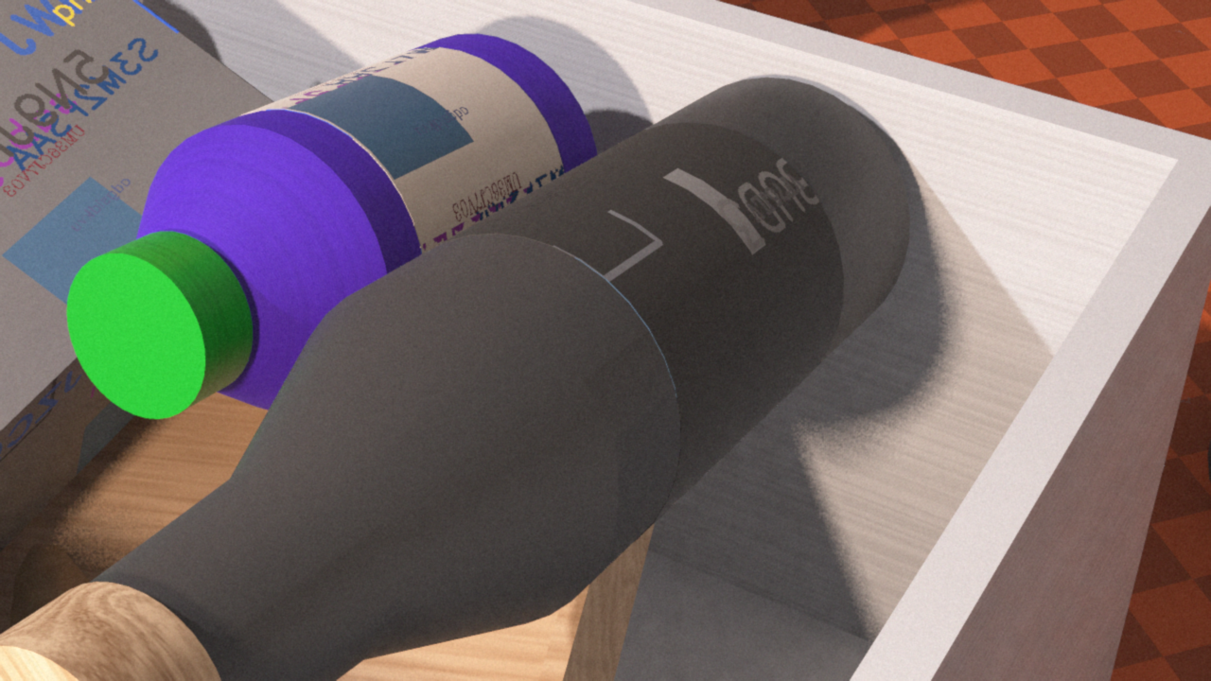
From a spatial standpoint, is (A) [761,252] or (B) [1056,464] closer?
(B) [1056,464]

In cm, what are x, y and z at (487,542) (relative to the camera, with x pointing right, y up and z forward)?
(-1.7, -2.9, 27.7)

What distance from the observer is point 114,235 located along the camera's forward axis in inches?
15.80

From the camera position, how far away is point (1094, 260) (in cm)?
39.9

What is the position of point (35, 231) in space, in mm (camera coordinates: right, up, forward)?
(-117, 22, 396)

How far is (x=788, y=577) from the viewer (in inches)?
19.80

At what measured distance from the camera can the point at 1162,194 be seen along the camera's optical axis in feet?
1.203

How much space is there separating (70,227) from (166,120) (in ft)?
0.115

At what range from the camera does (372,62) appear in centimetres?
47.6

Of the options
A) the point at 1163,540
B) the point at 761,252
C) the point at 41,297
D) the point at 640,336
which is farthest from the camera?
the point at 1163,540

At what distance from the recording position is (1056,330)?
16.29 inches

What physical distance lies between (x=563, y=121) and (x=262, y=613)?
7.11 inches

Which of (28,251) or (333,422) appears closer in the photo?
(333,422)

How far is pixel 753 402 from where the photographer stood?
34.1 cm

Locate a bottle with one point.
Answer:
(510, 404)

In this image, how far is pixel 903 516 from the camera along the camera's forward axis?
18.47 inches

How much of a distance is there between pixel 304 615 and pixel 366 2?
246mm

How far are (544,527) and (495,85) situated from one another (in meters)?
0.135
